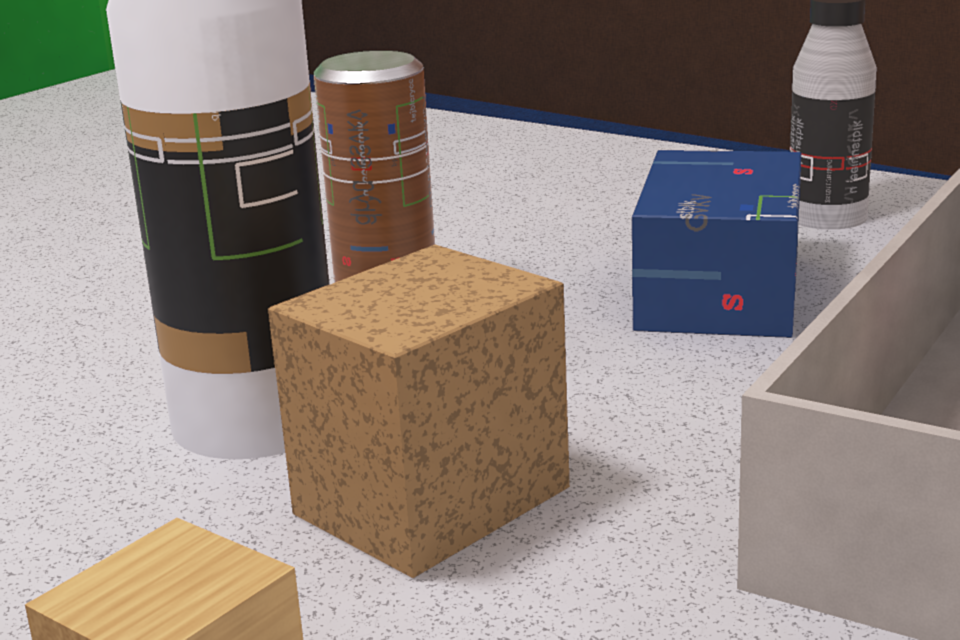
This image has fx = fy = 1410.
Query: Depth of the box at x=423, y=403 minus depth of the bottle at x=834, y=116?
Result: -31 cm
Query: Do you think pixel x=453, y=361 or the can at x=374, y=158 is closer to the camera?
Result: pixel x=453, y=361
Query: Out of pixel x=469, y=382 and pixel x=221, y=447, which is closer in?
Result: pixel x=469, y=382
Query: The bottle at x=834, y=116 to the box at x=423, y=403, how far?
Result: 40 cm
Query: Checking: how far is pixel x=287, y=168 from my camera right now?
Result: 56 cm
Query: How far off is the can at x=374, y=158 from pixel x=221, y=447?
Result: 16 cm
